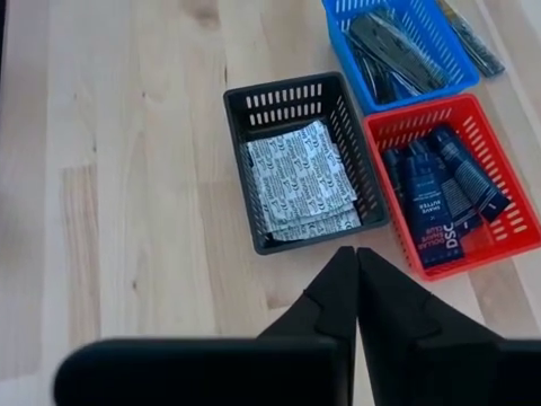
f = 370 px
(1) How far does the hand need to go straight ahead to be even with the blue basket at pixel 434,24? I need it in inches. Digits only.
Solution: 13.0
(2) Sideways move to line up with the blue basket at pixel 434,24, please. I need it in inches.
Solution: right by 4.2
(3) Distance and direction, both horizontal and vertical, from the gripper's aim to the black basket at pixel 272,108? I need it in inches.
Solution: left by 2.4 / up by 0.6
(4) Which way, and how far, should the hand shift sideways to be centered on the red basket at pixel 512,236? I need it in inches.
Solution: right by 6.2
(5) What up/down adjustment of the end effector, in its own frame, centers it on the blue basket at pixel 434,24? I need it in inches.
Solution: up by 3.8
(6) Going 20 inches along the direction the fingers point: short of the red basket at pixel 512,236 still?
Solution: no
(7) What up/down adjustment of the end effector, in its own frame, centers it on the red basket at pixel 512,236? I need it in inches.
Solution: down by 3.4
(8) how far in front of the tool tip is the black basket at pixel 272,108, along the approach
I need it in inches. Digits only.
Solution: 10.6
